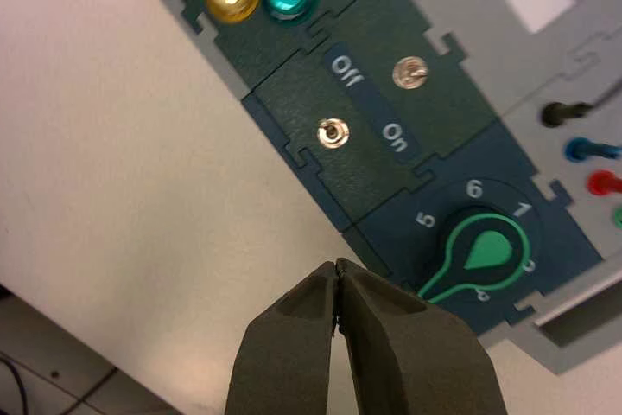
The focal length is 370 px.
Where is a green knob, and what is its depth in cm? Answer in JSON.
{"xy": [487, 251], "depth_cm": 18.9}
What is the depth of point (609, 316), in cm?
20.8
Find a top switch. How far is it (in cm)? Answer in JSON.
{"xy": [409, 71], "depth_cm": 20.1}
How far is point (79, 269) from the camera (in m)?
0.354
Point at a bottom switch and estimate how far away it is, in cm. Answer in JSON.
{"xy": [332, 133], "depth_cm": 21.2}
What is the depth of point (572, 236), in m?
0.202
